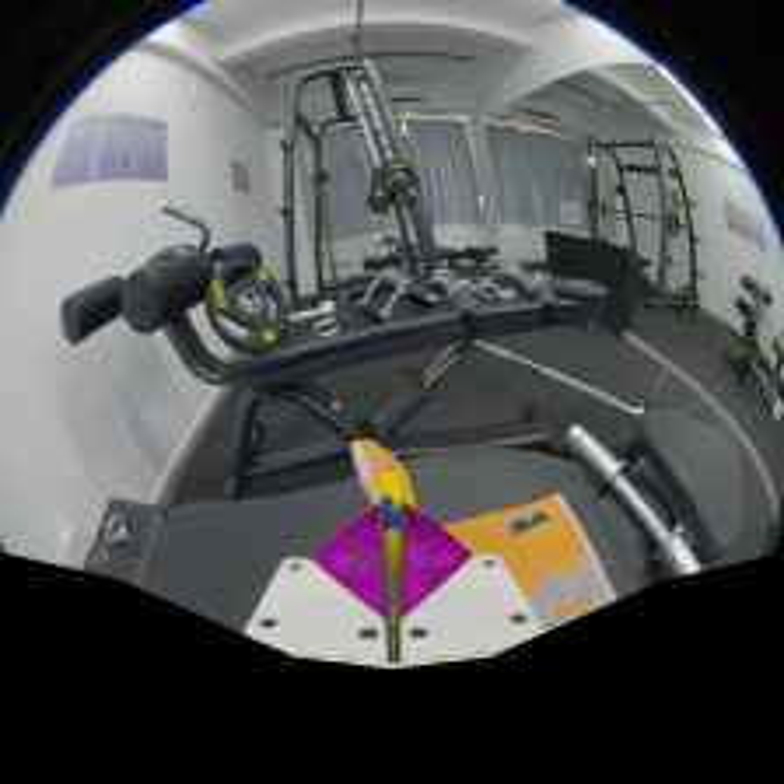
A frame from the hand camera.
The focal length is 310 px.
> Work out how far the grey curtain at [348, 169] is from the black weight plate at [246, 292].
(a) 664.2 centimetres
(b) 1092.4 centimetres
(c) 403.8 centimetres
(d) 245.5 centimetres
(c)
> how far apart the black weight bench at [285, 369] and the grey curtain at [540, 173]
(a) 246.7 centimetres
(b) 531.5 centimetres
(b)
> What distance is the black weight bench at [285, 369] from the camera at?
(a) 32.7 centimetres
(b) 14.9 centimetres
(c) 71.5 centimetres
(c)
